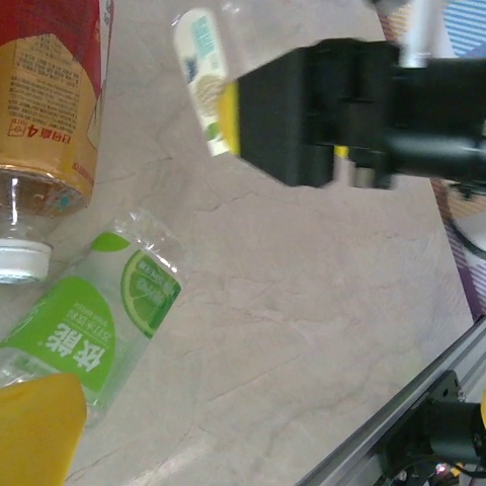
Laterally, the white cap at 5,260 lies away from the gripper tips by 5.1 in left.
To be in line with the bottle at 90,328, the fingertips should slide 3.6 in left.
The green lime label at 149,291 lies to the gripper's left.
